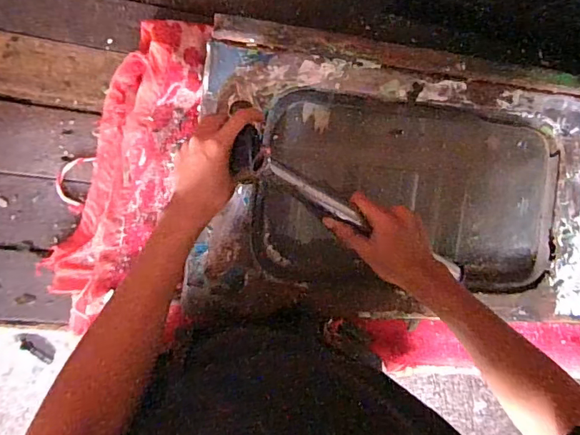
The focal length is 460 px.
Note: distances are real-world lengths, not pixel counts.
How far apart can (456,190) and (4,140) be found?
625 millimetres

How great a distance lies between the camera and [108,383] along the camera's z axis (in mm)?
457

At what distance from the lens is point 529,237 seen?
2.233 ft

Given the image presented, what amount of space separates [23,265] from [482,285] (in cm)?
64.3

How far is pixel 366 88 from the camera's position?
0.62 meters

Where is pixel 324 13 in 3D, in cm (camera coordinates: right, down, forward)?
(5.5, -31.8, 69.0)

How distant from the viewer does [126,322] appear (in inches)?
18.86

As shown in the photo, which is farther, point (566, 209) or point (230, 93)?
point (566, 209)

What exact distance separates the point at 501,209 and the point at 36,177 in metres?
0.66

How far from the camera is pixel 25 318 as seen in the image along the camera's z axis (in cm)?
69.1

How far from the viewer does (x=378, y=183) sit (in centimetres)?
66.3

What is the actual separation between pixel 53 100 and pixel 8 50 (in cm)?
8.1

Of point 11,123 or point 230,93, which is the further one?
point 11,123

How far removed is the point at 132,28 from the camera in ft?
2.15

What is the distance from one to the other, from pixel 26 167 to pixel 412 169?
525 millimetres

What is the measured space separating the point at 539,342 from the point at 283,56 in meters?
0.63

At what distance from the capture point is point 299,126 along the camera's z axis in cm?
63.0

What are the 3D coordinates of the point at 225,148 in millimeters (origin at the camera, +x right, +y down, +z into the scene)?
(-68, -78, 522)

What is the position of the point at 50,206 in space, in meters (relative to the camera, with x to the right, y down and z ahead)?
(-0.314, -0.019, 0.675)

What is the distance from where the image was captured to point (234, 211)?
0.62 meters
